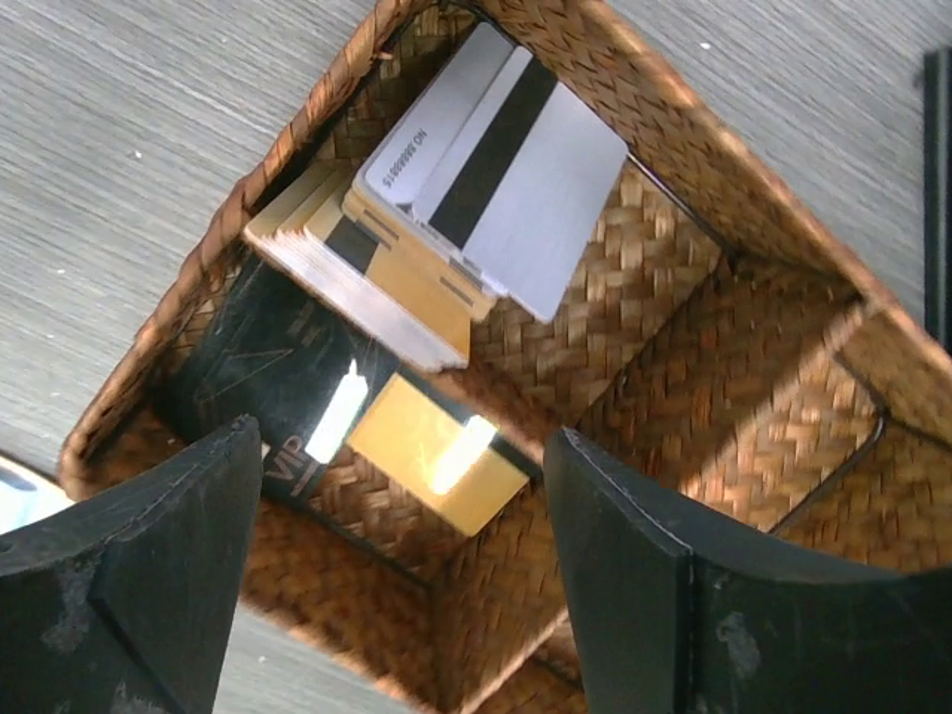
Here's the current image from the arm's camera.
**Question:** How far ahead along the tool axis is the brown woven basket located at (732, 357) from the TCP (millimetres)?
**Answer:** Roughly 51 mm ahead of the tips.

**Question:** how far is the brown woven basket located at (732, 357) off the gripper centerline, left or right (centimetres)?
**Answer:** Roughly 10.6 cm to the right.

